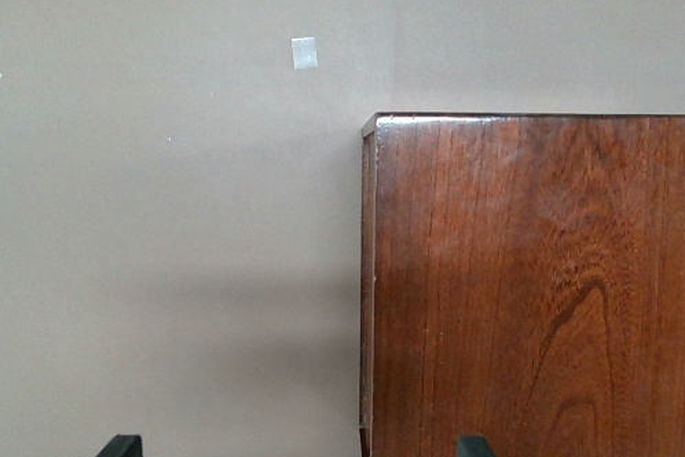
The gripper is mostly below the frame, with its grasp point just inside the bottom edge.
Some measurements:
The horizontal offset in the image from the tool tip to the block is 15.9 cm right.
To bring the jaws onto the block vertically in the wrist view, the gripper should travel 4.3 cm up.
